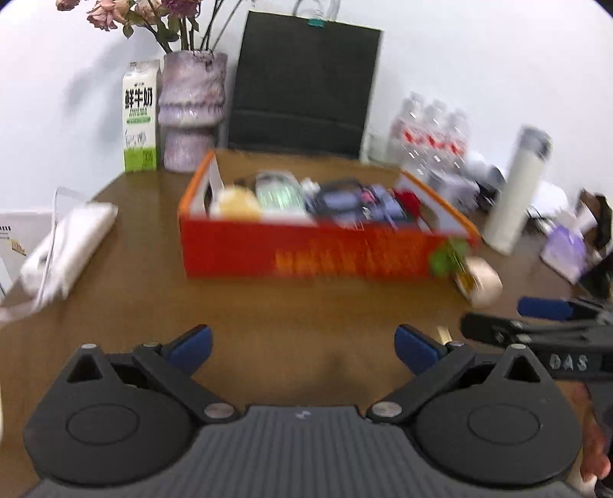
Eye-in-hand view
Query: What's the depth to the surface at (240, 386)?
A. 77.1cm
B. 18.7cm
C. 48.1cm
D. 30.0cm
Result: B
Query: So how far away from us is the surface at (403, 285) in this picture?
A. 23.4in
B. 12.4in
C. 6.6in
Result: B
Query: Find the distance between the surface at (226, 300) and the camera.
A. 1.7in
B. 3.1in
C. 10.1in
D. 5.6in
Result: C
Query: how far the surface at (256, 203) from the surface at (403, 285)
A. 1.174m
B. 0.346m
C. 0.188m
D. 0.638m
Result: C
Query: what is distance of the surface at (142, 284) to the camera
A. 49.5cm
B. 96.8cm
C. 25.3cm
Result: C
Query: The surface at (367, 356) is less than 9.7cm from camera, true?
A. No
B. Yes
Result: A
